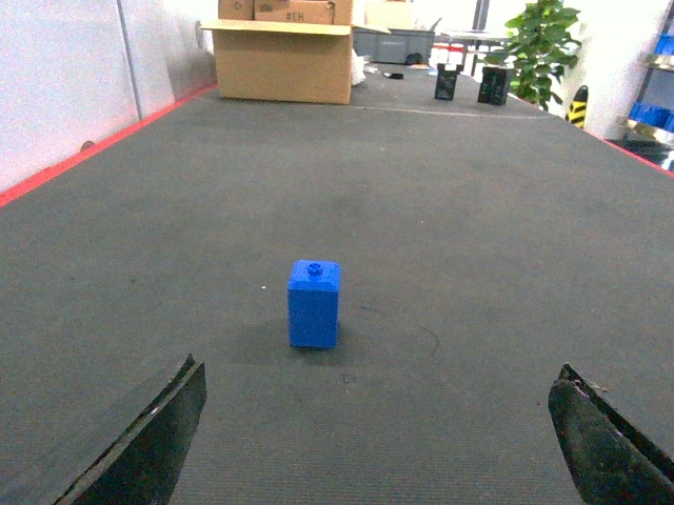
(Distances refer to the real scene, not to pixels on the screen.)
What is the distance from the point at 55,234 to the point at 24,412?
32.6cm

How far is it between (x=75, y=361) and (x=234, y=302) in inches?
5.97

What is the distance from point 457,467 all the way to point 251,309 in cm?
24.9

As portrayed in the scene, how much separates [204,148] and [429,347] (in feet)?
2.44

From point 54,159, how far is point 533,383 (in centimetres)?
91.9

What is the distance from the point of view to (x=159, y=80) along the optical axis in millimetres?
1271

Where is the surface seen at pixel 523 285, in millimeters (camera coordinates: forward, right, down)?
(512, 215, 27)

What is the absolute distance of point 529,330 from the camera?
1.437ft

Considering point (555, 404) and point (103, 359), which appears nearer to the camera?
point (555, 404)

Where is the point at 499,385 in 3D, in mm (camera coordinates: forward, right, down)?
(370, 134, 107)

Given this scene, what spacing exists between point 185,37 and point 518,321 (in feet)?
4.97

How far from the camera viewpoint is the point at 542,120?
1.39 metres

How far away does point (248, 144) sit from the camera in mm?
990

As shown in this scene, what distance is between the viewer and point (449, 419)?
337 mm

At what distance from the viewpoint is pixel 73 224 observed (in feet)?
1.96

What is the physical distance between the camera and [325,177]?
0.82 meters

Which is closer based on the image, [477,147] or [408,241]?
[408,241]

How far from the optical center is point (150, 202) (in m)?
0.68

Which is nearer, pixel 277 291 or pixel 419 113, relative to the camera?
pixel 277 291

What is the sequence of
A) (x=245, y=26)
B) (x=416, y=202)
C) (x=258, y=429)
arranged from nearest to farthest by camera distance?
(x=258, y=429)
(x=416, y=202)
(x=245, y=26)

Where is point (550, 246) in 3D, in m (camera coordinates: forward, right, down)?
(0.609, 0.294, -0.024)

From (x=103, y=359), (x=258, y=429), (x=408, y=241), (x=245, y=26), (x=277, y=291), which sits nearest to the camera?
(x=258, y=429)

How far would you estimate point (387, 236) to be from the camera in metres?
0.61
